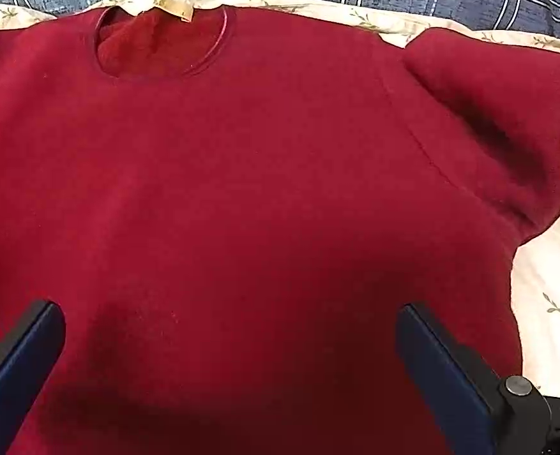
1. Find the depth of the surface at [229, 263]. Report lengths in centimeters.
14.7
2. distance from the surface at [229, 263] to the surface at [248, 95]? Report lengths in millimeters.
100
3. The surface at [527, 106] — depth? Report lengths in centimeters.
14.7
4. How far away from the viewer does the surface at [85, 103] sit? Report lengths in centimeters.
18.9
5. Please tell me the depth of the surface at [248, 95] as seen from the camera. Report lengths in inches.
7.9
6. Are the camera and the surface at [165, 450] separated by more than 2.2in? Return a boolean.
True
